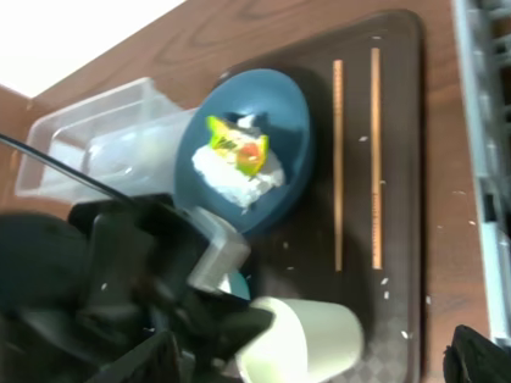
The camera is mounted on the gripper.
| the black tray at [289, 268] left/right of gripper | Left. |
| the black tray forward offset from the jaw tips along the gripper's axis | 28.8 cm. |
